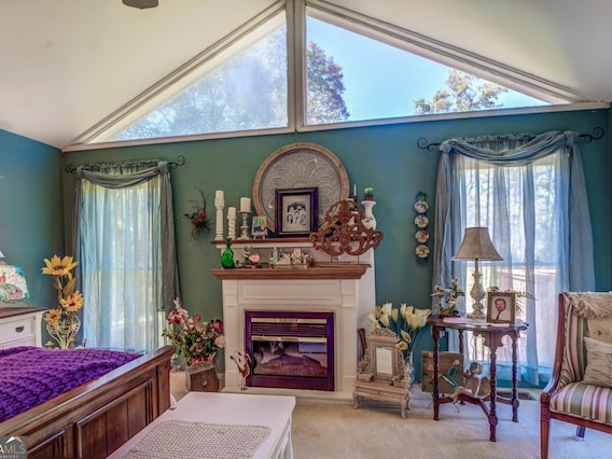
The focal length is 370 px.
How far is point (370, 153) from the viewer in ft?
11.8

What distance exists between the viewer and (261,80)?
3832 mm

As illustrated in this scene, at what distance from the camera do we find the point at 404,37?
3.45 meters

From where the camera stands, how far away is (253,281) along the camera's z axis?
11.1 ft

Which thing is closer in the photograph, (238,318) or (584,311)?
(584,311)

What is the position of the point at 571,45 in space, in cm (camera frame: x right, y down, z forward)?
(190, -131, 267)

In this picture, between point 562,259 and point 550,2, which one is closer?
point 550,2

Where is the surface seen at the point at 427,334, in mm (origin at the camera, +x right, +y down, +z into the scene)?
(1129, 980, 3469)

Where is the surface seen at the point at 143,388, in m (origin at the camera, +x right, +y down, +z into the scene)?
(-0.77, 0.75, 1.74)

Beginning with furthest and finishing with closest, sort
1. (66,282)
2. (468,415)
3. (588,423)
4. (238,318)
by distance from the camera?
(66,282)
(238,318)
(468,415)
(588,423)

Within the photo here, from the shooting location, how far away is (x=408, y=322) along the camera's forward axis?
10.5 ft

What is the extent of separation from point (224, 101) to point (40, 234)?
241cm

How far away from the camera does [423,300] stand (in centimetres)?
347

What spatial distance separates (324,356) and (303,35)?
3.07m

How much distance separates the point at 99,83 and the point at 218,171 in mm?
1358

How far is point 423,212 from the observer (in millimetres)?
3455

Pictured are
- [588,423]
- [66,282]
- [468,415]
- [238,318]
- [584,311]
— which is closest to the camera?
[588,423]

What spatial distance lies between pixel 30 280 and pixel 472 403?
428 centimetres

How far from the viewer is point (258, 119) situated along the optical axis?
151 inches

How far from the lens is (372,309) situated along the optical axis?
3.45 meters

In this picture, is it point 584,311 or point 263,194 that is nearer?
point 584,311

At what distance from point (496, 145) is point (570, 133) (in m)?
0.57

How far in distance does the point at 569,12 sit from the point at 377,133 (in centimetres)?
162
